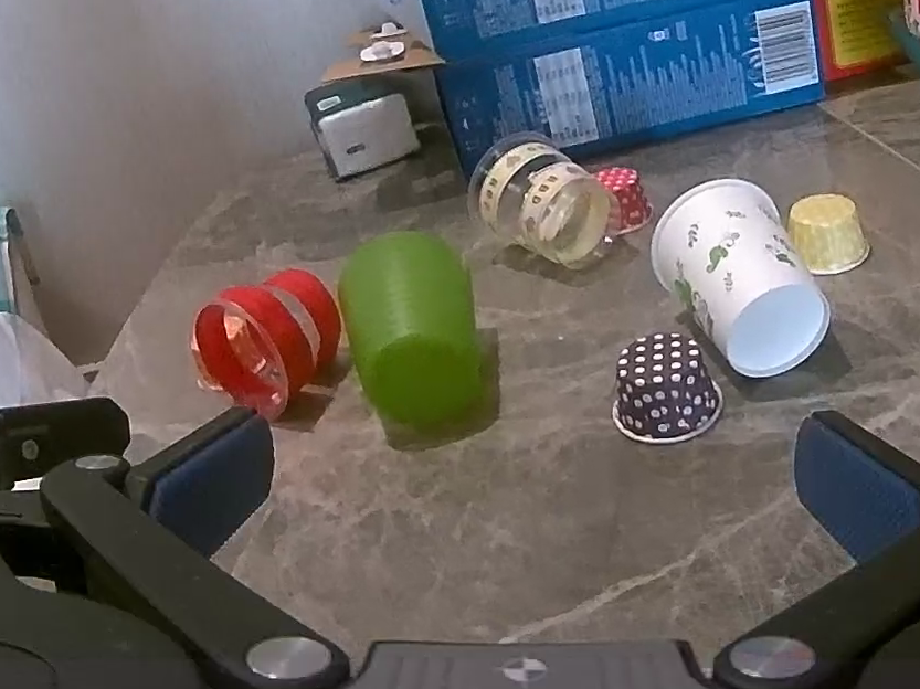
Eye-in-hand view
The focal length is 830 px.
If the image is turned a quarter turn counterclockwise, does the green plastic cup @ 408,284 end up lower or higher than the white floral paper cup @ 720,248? Lower
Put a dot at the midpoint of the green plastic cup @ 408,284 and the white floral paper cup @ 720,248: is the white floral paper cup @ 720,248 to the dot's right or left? Right
